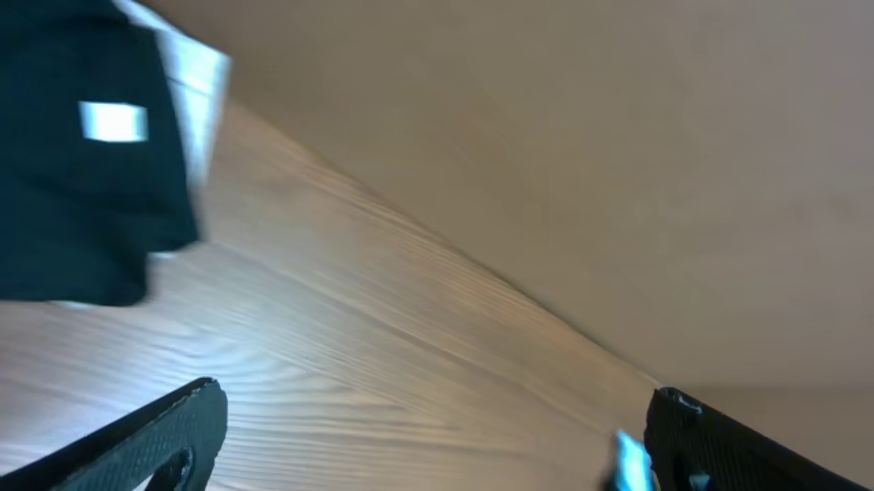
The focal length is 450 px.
Question: To grab the black garment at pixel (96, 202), do I steer left or right?
Answer: left

Question: Project the fingertip-to-black garment vector onto the approach axis: how long is it (inches)? Number only.
Answer: 9.3

